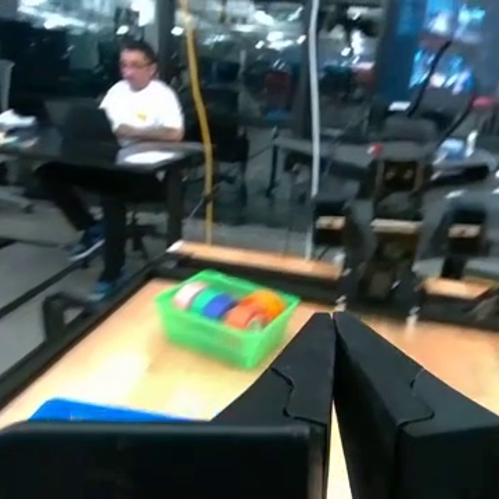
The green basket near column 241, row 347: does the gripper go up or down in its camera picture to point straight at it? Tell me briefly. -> I'd say down.
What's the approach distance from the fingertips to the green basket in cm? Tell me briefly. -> Around 34.8 centimeters forward.
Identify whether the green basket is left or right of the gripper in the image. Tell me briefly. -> I'd say left.
